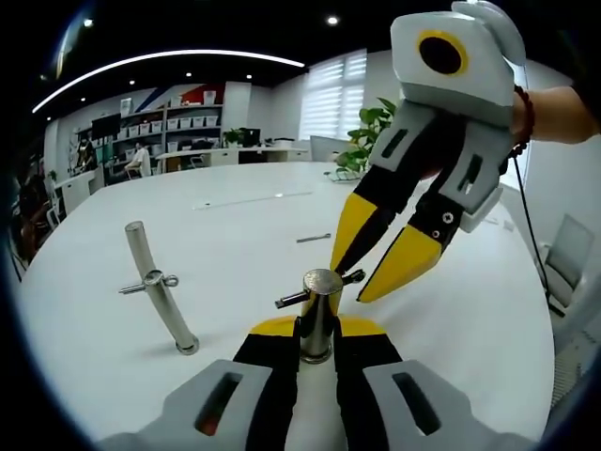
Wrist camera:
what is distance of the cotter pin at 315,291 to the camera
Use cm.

~8.9 centimetres

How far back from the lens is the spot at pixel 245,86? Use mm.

~4313 millimetres

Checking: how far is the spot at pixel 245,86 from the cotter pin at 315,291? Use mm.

~6089 millimetres

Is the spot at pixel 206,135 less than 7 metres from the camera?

yep

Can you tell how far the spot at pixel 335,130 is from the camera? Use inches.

~132.1 inches

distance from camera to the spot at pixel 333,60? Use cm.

~297.8 centimetres

